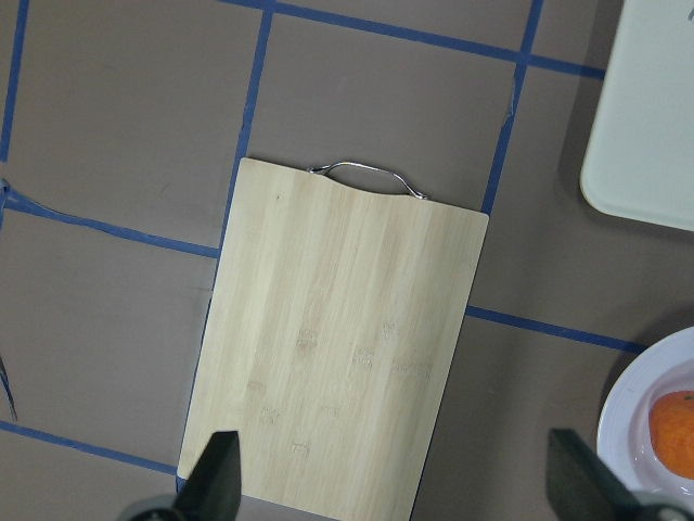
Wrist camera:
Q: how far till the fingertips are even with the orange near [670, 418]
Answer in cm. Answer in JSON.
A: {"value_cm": 27.5}
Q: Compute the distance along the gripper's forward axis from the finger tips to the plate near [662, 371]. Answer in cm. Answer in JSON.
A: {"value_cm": 29.1}
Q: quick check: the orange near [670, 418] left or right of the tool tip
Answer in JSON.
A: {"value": "right"}
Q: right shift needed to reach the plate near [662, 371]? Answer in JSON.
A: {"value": true}
